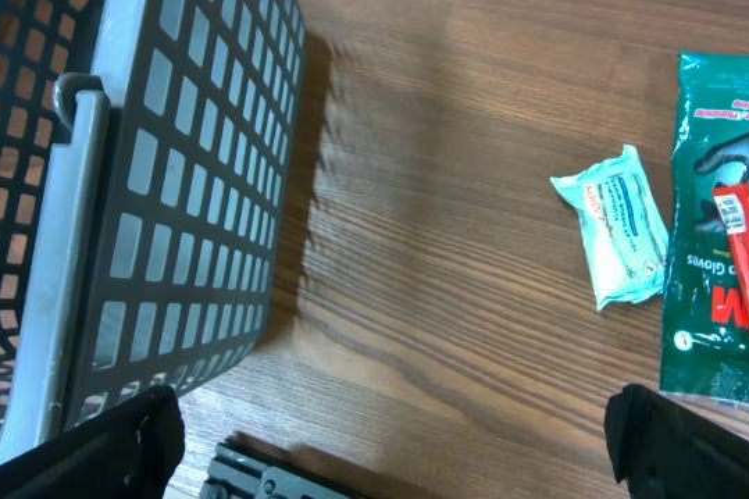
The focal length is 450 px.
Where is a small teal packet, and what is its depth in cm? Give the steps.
Location: (609, 195)
Edge pixels: (594, 165), (643, 300)
Size in pixels = sqrt((643 - 594)^2 + (300 - 165)^2) = 144 px
Physical size ≈ 11.5 cm
Depth = focal length * physical size / size in pixels = 450 * 11.5 / 144 = 35.9 cm
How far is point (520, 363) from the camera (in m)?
0.387
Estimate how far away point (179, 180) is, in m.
0.217
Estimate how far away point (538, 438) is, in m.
0.376
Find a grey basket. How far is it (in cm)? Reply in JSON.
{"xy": [145, 305], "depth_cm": 20.3}
